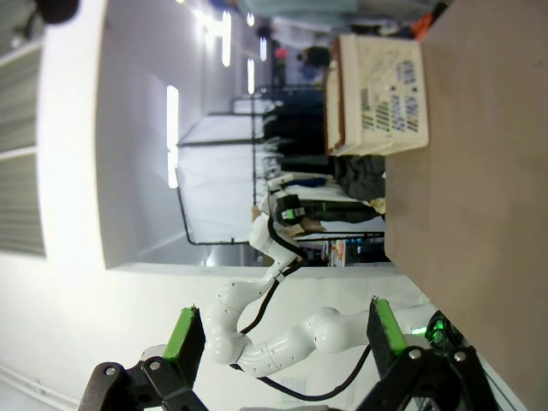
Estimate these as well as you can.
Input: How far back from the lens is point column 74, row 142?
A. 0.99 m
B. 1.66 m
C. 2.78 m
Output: B. 1.66 m
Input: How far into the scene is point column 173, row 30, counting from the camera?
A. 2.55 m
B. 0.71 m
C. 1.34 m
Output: A. 2.55 m
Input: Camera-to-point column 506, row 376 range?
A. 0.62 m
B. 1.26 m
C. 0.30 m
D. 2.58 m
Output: C. 0.30 m
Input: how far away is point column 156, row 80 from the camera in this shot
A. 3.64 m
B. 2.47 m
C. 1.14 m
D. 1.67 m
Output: B. 2.47 m
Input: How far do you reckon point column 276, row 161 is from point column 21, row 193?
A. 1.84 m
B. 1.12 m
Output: A. 1.84 m
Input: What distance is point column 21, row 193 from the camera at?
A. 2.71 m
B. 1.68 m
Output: B. 1.68 m
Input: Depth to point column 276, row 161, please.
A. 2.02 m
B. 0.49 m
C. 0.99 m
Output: A. 2.02 m
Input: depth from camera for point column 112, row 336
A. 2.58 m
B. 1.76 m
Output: B. 1.76 m
